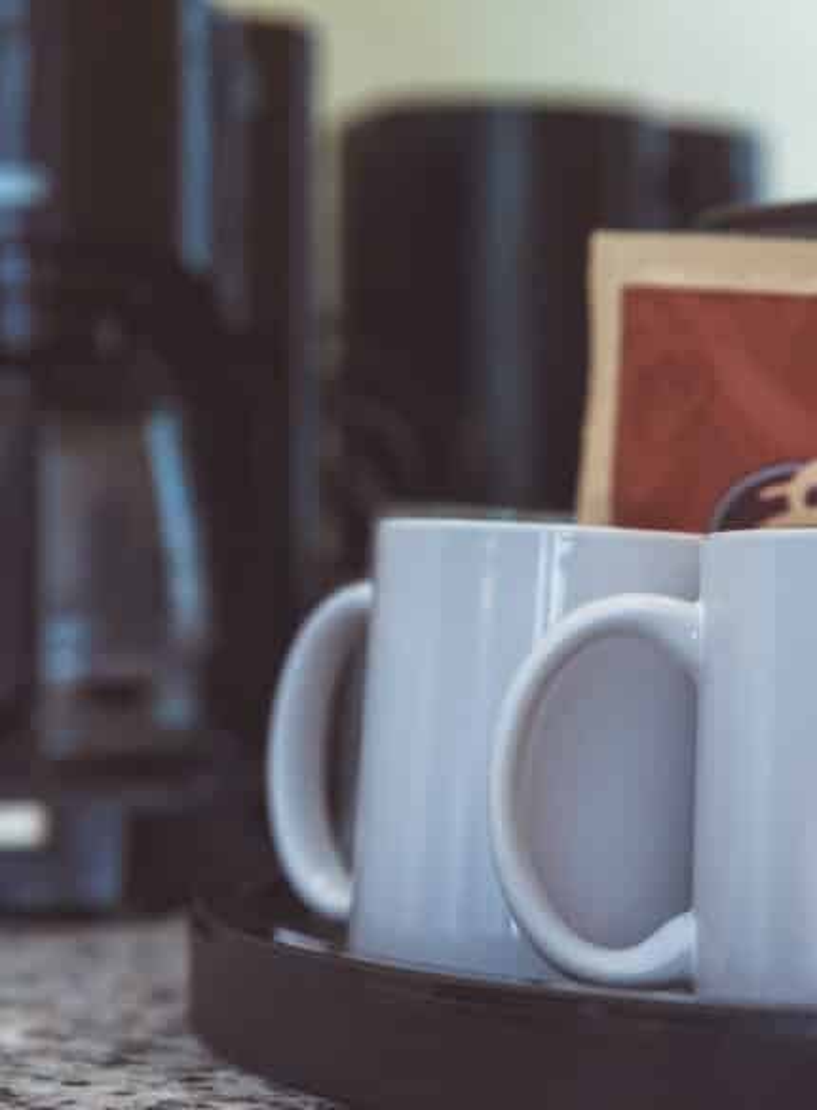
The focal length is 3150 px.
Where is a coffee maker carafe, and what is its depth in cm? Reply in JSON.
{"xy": [114, 535], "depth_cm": 101.2}
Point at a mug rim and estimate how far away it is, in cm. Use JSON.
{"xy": [525, 523], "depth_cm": 68.6}
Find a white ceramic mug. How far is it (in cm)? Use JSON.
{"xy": [447, 734], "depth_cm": 68.0}
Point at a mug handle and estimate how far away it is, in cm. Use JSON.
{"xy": [510, 770], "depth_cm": 64.7}
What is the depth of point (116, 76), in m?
0.943
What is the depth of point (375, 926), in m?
0.685
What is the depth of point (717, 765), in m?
0.641
